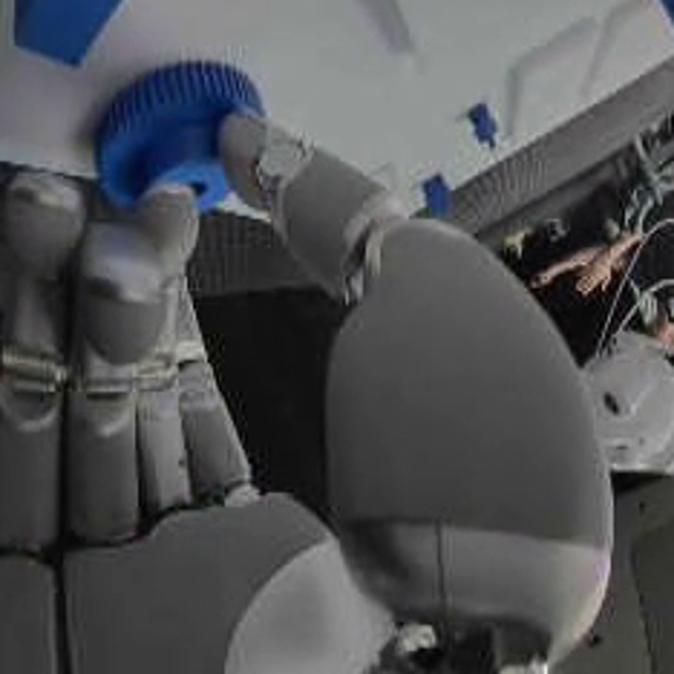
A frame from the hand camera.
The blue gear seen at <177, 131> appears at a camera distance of 10 cm.
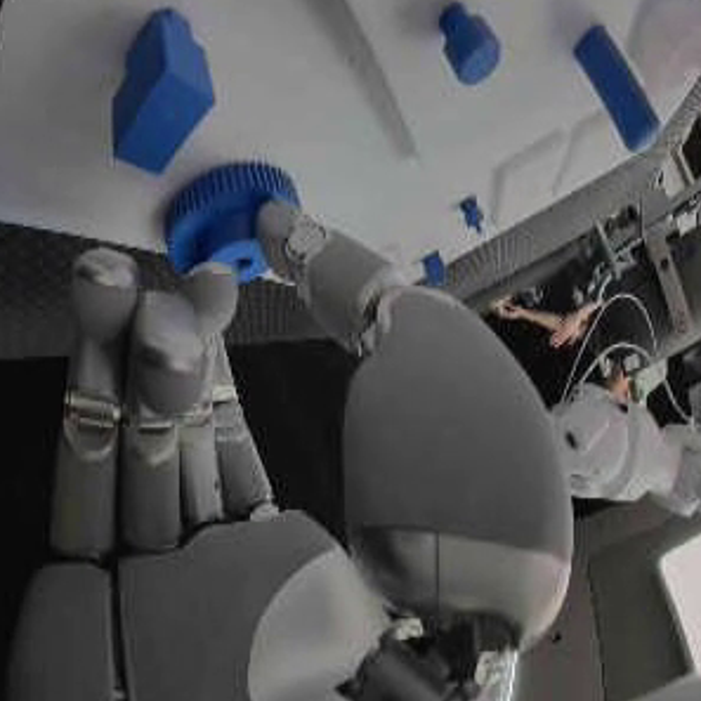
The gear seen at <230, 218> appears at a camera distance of 11 cm.
